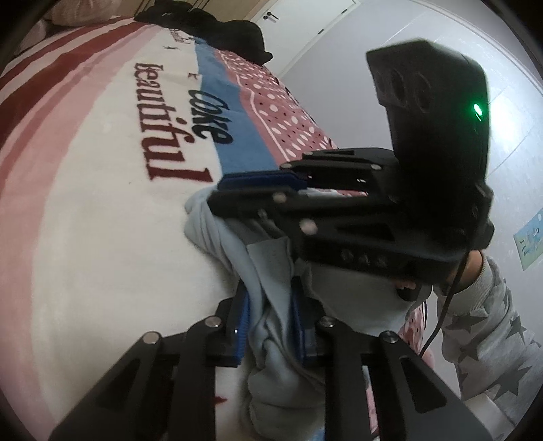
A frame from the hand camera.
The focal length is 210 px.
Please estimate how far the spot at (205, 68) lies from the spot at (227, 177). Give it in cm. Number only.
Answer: 38.0
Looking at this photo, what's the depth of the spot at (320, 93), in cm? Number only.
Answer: 190.9
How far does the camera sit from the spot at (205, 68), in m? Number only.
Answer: 0.332
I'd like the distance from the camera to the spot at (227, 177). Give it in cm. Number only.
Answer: 13.8
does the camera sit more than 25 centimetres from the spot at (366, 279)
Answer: no
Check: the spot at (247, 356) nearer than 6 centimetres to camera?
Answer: no
